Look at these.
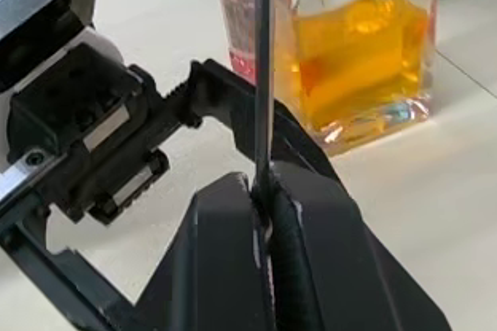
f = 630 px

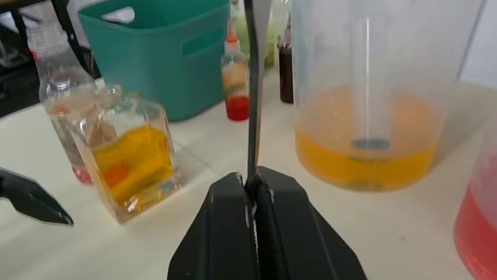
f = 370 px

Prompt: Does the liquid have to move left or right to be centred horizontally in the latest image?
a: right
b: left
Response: a

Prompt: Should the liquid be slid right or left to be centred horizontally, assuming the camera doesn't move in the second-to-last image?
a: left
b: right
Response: a

